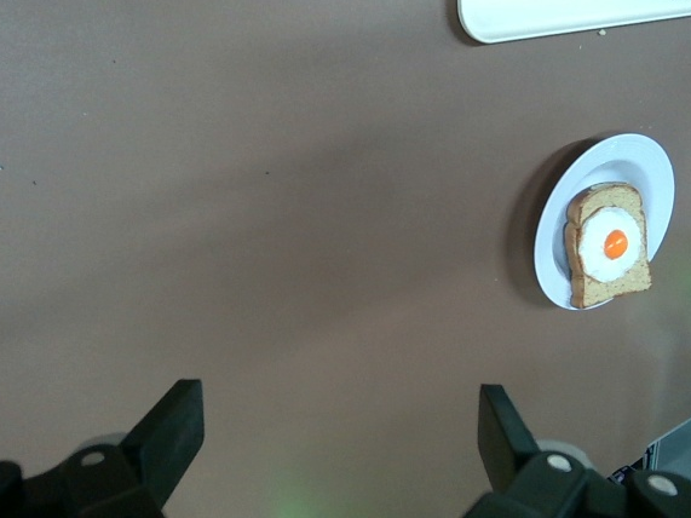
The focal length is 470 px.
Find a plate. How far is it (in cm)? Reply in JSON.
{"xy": [629, 157], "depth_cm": 53.3}
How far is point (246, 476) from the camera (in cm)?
50.5
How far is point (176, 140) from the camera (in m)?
0.368
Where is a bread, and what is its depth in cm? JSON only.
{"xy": [589, 291], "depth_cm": 55.8}
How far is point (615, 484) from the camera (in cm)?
10.4
